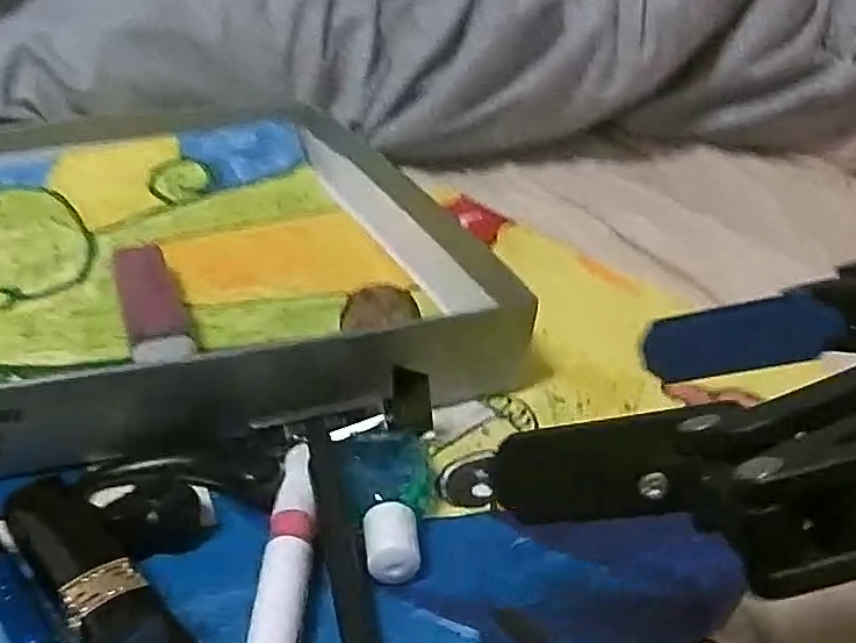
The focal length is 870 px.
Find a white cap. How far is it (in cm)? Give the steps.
Pixel: (388, 522)
Edges: (387, 501), (396, 584)
Span in pixels = sqrt((396 - 387)^2 + (584 - 501)^2) = 83 px
True span: about 2.2 cm
Depth = focal length * true span / span in pixels = 870 * 2.2 / 83 = 23.1 cm
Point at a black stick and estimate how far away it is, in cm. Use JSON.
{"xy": [353, 604], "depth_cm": 20.9}
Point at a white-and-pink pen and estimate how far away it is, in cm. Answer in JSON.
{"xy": [278, 615], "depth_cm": 20.2}
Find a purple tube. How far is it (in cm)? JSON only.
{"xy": [150, 301], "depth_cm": 31.4}
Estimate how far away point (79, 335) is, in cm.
32.1
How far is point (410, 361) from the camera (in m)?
0.279
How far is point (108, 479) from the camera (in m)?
0.247
